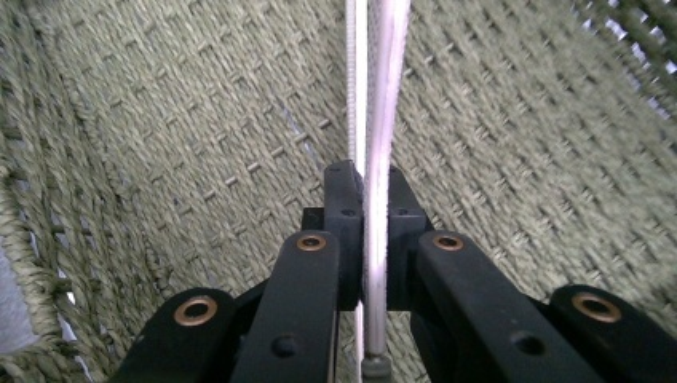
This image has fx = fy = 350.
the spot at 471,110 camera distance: 16.9 cm
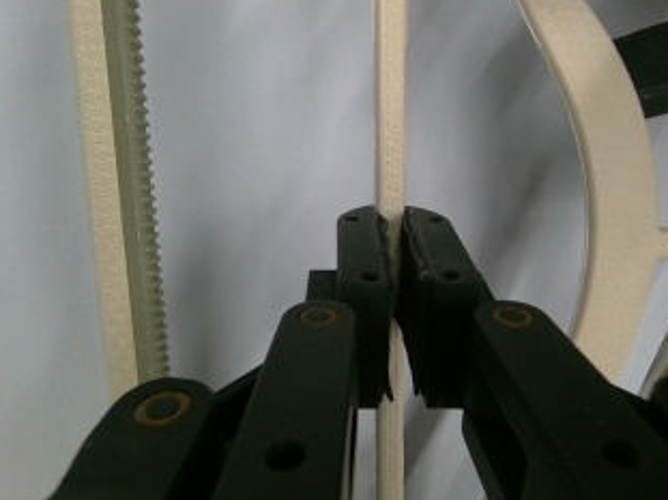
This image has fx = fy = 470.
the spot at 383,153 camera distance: 9.5 cm
